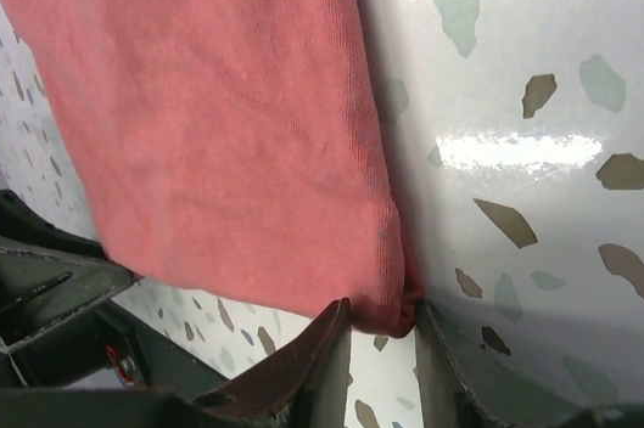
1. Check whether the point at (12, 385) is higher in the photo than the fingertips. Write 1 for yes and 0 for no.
0
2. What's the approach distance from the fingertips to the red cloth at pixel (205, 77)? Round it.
7cm
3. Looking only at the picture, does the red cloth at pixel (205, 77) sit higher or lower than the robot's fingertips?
higher
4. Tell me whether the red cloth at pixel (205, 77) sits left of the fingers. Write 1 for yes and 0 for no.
1
